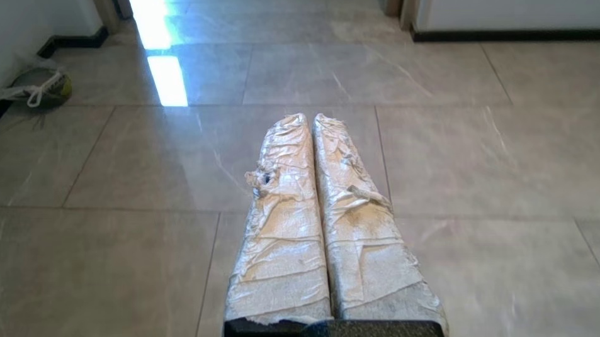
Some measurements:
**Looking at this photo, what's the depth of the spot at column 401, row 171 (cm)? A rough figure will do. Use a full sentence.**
In this image, the depth of the spot at column 401, row 171 is roughly 107cm.

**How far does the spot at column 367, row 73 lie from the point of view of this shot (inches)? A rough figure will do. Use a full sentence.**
Seen from the camera, the spot at column 367, row 73 lies at a depth of 54in.

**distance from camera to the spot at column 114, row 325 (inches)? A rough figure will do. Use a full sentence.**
In this image, the depth of the spot at column 114, row 325 is roughly 31in.

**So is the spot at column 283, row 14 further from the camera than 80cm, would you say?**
yes

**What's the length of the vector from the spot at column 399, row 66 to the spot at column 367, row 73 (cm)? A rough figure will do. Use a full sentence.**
The segment joining the spot at column 399, row 66 and the spot at column 367, row 73 has a length of 12cm.

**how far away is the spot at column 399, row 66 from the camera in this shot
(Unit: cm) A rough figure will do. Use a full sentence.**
Looking through the camera, the spot at column 399, row 66 is about 139cm away.

